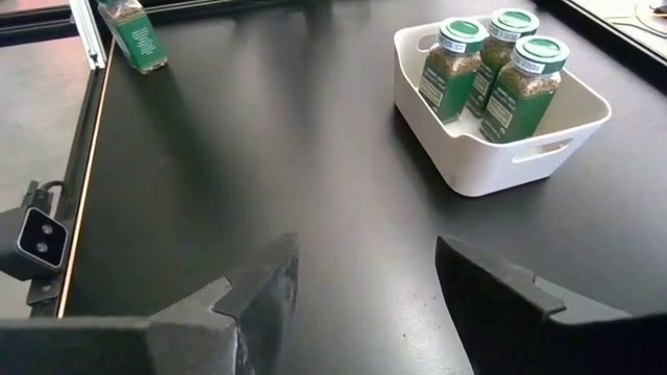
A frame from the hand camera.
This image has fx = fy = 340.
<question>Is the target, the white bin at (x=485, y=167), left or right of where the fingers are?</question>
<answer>right</answer>
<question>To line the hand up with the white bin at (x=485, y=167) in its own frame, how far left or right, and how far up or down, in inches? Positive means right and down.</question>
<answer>[4.7, 1.2]</answer>
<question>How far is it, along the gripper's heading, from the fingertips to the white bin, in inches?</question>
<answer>7.4</answer>
